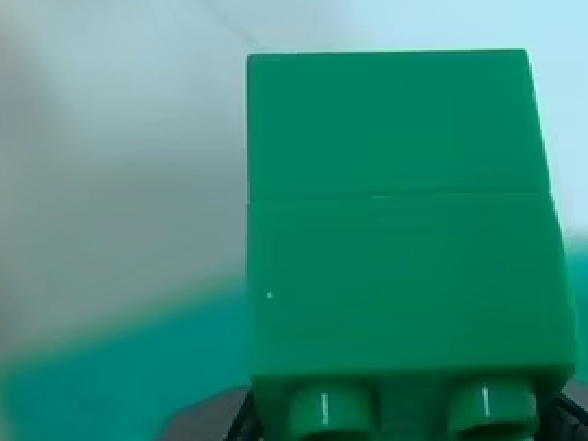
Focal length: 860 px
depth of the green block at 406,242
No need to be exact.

around 9 cm

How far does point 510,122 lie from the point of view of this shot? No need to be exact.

around 10 cm

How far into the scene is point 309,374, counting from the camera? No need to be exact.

around 8 cm

